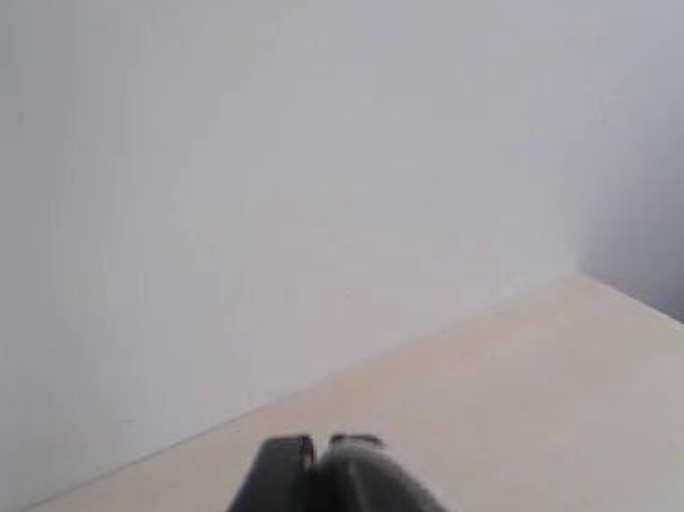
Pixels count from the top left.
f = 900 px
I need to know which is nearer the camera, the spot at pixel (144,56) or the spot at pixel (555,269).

the spot at pixel (144,56)

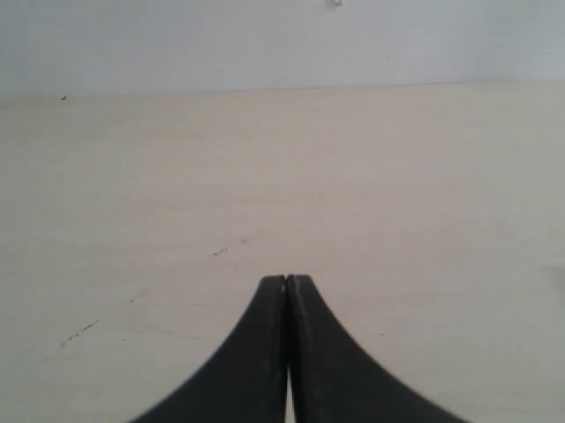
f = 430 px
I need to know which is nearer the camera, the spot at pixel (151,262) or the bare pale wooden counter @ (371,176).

the spot at pixel (151,262)

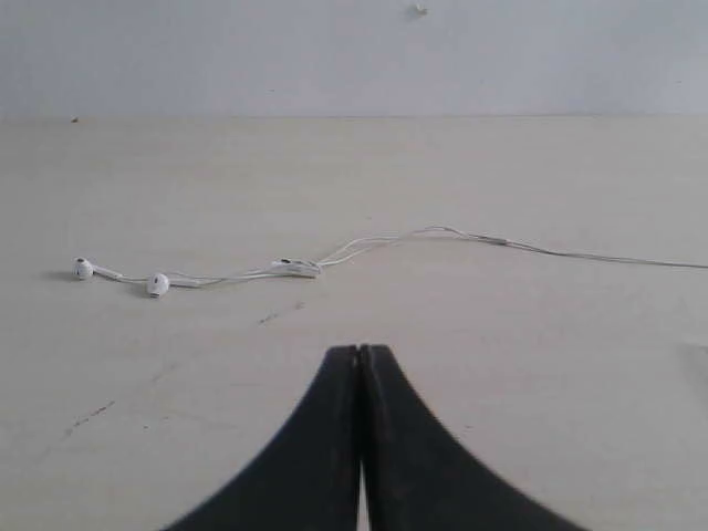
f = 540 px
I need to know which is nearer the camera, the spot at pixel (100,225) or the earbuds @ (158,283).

the earbuds @ (158,283)

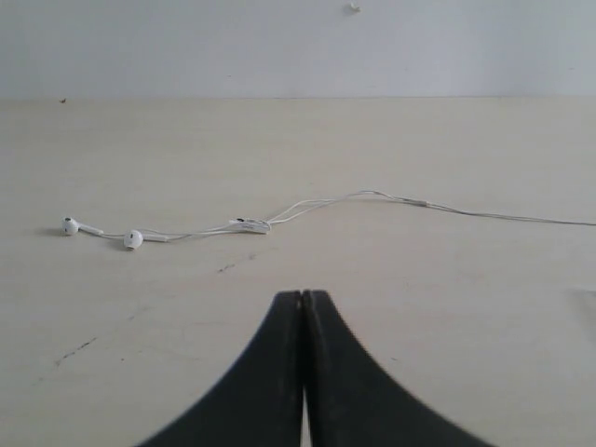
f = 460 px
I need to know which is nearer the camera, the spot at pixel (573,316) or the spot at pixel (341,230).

the spot at pixel (573,316)

